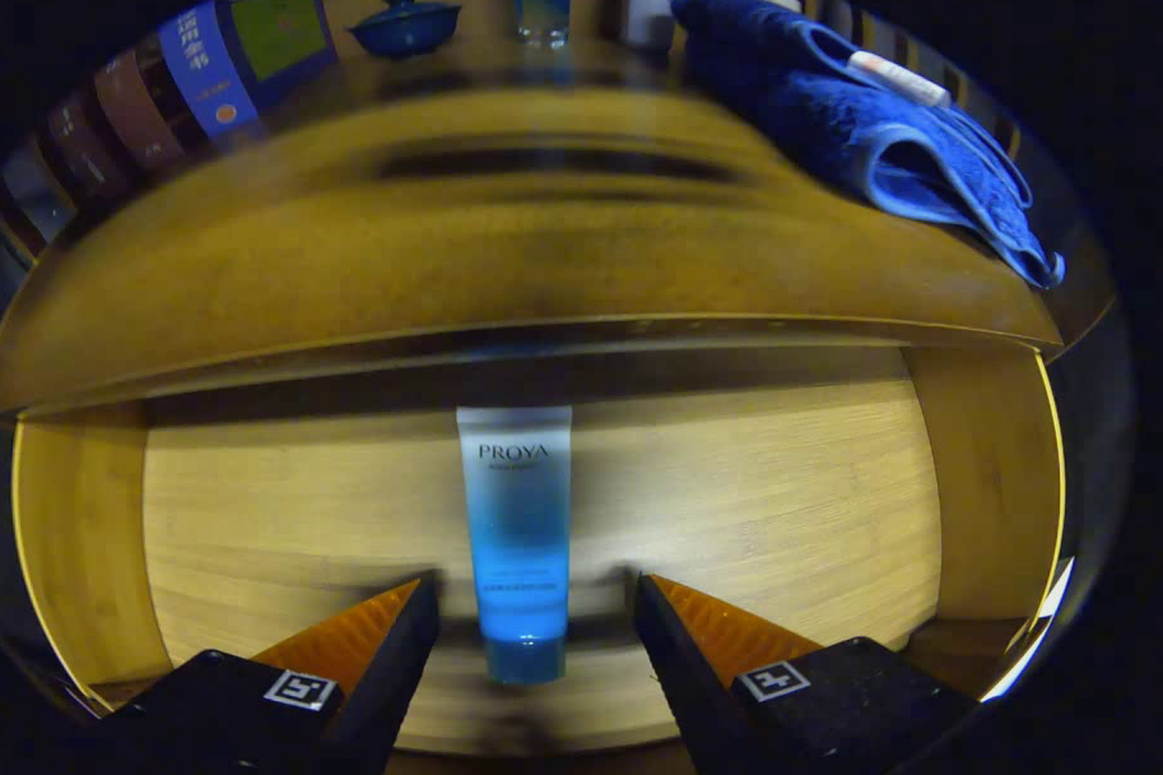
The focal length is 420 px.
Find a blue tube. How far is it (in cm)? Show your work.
Position in the image: (517, 542)
Opposite edges: (470, 545), (570, 545)
Size in the image = 570 - 470 = 100 px
True size ≈ 3.3 cm
Depth = focal length * true size / size in the image = 420 * 3.3 / 100 = 13.9 cm
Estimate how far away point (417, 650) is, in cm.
11.7
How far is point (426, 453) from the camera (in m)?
0.175
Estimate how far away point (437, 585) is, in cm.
16.0
